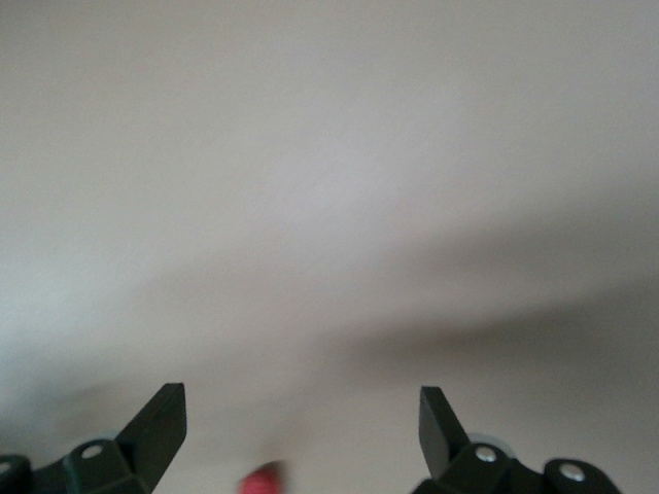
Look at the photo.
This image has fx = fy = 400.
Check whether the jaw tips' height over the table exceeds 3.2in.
Yes.
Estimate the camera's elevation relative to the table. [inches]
10.4
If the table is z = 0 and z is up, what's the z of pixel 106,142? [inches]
0.0
